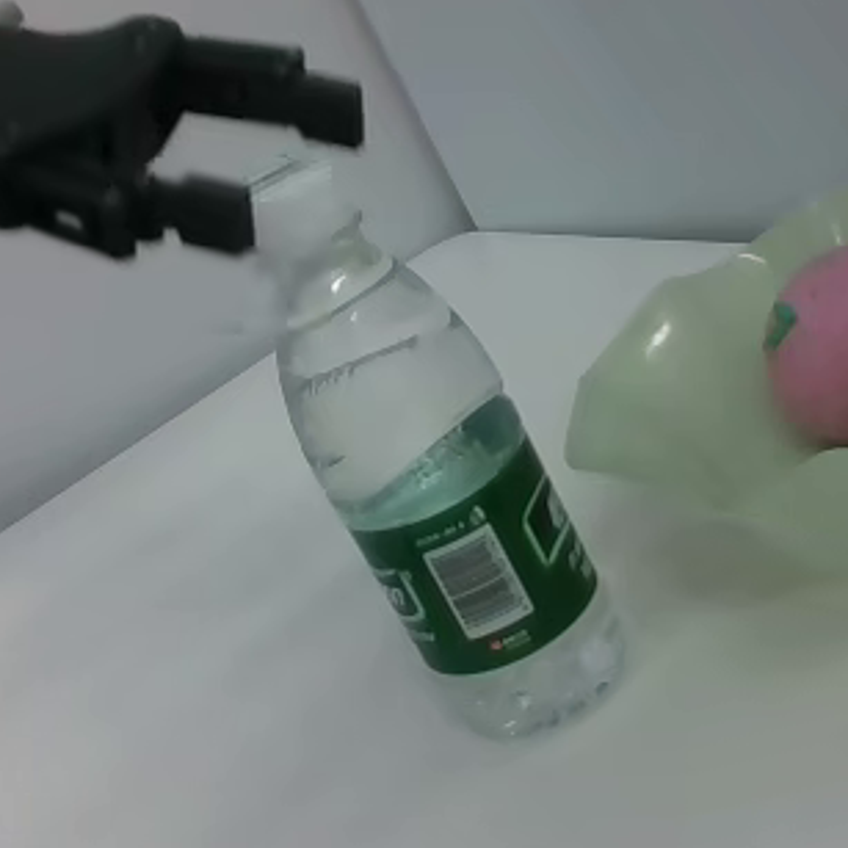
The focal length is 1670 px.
Q1. 5 in of clearance, enough for the bottle at column 426, row 465? Yes or no?
A1. Yes

Q2. I'd like the real length of the bottle at column 426, row 465, please. In inches, please.
A2. 7.0 in

Q3. Along the viewing direction, how far away is the pale green plate at column 669, row 412 in inches?
A3. 22.7 in

